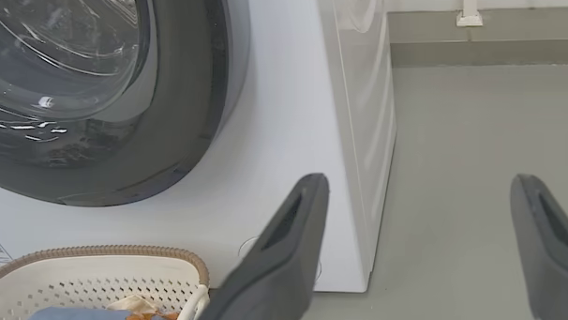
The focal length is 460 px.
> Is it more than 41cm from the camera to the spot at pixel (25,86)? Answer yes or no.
Yes.
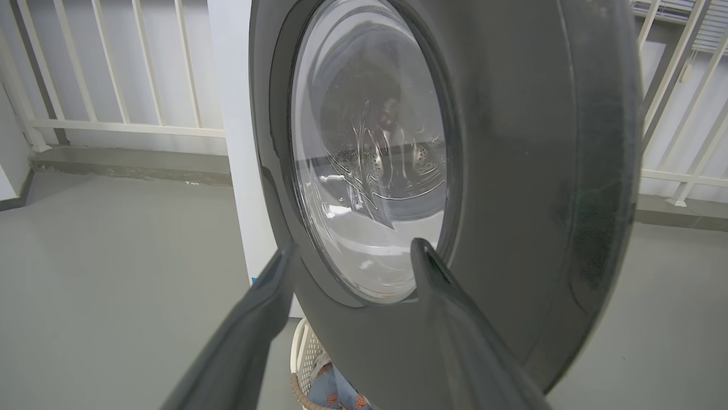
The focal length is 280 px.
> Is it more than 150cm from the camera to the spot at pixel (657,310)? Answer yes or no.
No.
